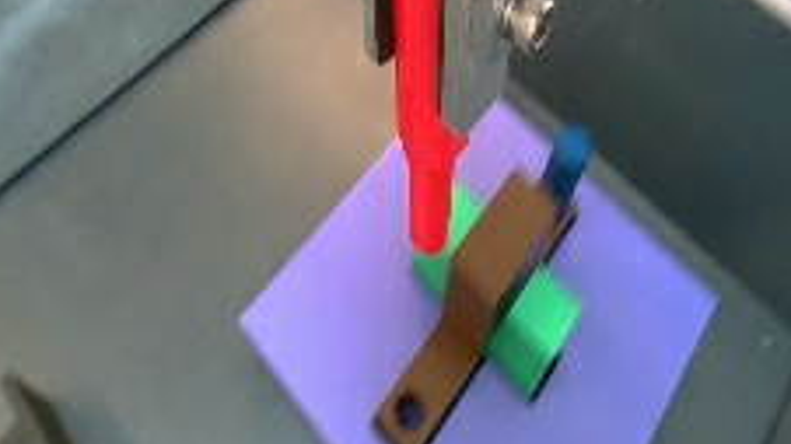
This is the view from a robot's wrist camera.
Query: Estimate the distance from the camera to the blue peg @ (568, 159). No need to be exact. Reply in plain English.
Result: I'd say 34 cm.
